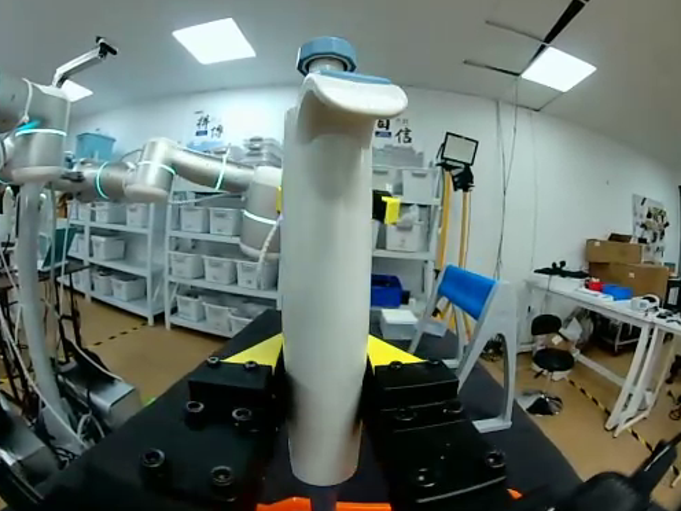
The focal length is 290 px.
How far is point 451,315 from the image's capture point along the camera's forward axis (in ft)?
8.262

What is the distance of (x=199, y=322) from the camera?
95.54 inches

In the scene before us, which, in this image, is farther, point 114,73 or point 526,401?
point 114,73

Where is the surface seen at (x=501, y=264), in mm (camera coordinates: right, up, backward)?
(1657, -120, -2652)

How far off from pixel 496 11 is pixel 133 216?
356.4cm

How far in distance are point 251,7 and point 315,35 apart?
586mm

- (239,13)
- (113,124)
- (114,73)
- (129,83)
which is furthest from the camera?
(113,124)

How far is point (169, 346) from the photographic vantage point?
2.055 meters

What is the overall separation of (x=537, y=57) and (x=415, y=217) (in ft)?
5.852

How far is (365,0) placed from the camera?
1.376 metres

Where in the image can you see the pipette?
[327,256]

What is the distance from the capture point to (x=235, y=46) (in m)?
1.882

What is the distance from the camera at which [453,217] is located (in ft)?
8.571

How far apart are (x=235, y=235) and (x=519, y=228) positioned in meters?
2.791

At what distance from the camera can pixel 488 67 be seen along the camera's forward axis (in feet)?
6.415

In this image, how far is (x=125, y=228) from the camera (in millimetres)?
2306

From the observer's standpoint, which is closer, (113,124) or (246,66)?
(246,66)

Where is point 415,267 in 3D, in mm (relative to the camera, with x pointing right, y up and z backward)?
(715, -117, -2712)
